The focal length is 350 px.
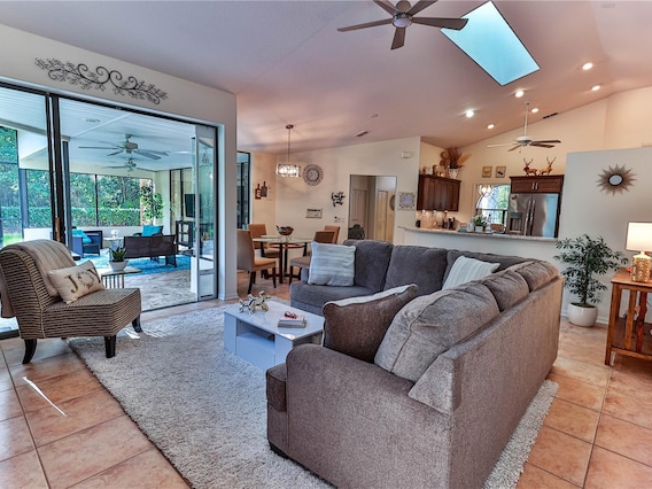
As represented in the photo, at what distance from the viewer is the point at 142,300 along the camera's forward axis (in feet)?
15.6

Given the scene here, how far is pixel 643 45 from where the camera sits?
4.22m

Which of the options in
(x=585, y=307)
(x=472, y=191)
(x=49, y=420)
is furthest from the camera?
(x=472, y=191)

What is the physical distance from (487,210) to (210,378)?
7478 millimetres

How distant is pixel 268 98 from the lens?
4.83m

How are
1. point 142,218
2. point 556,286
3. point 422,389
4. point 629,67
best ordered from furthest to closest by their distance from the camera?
1. point 142,218
2. point 629,67
3. point 556,286
4. point 422,389

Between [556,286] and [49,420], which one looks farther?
[556,286]

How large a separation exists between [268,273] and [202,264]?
5.53ft

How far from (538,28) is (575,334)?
11.3ft

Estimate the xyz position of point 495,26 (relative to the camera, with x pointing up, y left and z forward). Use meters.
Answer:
(2.60, -2.02, 4.11)

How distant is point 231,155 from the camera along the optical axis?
4.73 metres

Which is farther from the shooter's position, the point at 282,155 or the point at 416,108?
the point at 282,155

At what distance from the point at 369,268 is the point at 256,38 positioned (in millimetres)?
2582

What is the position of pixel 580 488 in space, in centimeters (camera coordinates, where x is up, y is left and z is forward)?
(-121, -126, 169)

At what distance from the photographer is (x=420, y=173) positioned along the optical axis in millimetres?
7098

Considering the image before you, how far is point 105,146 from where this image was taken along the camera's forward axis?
6.99 meters

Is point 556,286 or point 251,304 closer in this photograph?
point 556,286

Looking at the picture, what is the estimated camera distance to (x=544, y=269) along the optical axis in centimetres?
257

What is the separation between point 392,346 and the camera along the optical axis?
145cm

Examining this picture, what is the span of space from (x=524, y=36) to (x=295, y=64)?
266cm

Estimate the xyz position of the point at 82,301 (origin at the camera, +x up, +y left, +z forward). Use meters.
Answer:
(-0.47, 2.03, 2.97)

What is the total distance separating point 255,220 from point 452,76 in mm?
5026

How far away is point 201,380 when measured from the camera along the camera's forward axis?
2630 mm
